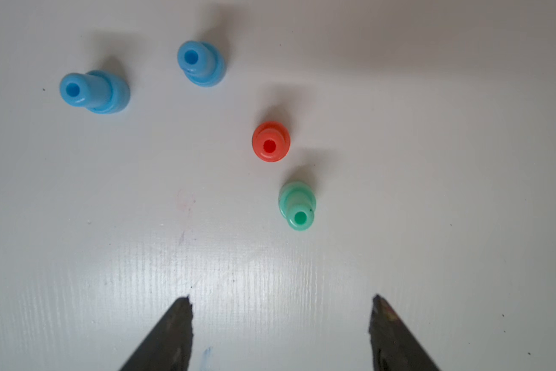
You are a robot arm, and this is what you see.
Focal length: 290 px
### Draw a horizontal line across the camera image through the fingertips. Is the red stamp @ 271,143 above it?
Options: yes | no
yes

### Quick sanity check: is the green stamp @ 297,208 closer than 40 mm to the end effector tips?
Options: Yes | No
No

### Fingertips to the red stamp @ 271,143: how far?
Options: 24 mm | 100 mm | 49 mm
100 mm

